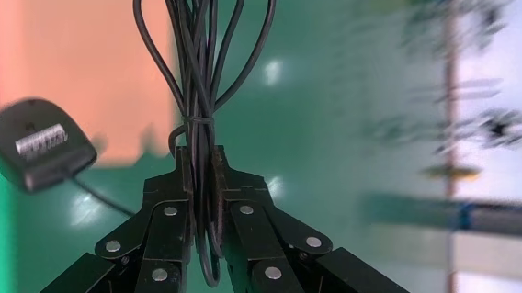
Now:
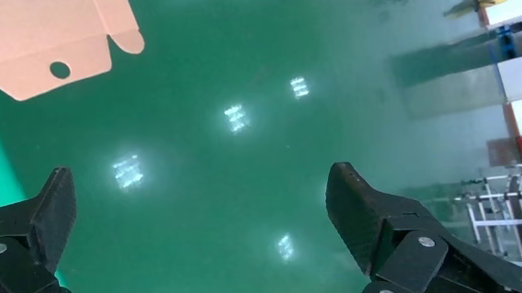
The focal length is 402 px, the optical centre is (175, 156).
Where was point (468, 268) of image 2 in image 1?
on the gripper
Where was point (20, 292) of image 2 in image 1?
on the gripper
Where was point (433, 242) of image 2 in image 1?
on the gripper
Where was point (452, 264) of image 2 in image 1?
on the gripper
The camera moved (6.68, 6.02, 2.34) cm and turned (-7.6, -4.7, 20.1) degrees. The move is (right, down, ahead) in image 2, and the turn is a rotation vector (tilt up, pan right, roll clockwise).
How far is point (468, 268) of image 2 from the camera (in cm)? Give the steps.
Match in image 1: it moves with the camera, so can't triangulate
Depth by eye ≈ 9.6 cm
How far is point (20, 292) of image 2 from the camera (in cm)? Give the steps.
Match in image 1: it moves with the camera, so can't triangulate
Depth by eye ≈ 8.6 cm
